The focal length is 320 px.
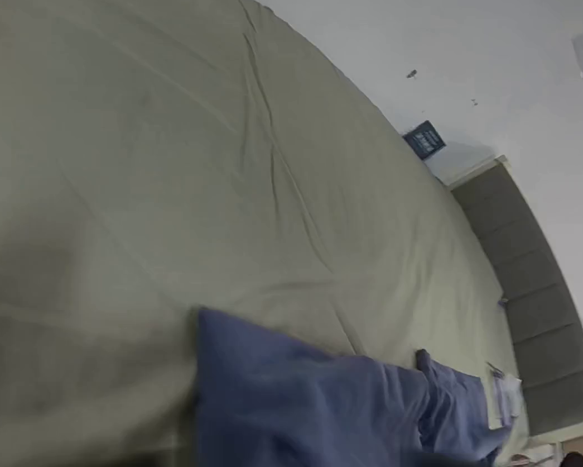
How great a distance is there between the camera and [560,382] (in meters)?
0.70

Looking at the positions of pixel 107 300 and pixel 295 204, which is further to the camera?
pixel 295 204

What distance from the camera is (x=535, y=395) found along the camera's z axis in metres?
0.73

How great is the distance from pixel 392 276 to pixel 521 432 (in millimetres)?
787

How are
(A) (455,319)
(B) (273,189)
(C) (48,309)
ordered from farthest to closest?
(A) (455,319), (B) (273,189), (C) (48,309)

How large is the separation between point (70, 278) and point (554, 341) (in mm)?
1223

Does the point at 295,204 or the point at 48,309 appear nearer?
the point at 48,309

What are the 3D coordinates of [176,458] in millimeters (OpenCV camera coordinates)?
(-58, 105, 119)

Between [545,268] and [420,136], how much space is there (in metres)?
0.74

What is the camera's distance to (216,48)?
395 mm

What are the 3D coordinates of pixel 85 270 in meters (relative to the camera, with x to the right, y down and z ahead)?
(-0.107, 0.013, 0.143)

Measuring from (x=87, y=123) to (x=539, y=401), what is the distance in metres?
1.23

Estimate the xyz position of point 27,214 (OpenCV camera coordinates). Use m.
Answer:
(-0.140, -0.020, 0.133)

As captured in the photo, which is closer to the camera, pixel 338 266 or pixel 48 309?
pixel 48 309

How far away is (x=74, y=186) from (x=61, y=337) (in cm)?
9.1

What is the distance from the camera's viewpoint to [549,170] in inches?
53.31

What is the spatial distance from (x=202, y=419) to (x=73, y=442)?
0.07 meters

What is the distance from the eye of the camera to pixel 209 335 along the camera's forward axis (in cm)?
16.4

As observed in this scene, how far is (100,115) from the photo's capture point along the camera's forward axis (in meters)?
0.20

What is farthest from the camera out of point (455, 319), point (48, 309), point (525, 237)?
point (525, 237)

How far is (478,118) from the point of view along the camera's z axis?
1199 millimetres

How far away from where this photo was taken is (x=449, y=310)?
54.1 cm

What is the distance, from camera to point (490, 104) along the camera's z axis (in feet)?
3.74
